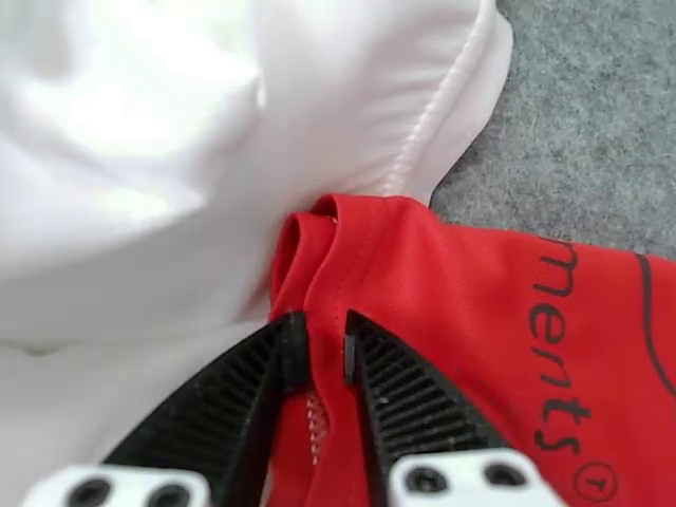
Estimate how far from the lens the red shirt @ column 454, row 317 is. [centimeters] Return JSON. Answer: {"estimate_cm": 12.8}
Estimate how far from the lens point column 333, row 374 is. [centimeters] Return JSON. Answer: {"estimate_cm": 12.6}
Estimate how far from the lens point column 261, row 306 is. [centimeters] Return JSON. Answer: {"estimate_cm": 13.1}
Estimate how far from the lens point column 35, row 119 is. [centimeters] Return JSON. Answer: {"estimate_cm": 6.8}
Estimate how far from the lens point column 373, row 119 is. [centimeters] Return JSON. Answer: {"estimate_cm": 12.1}
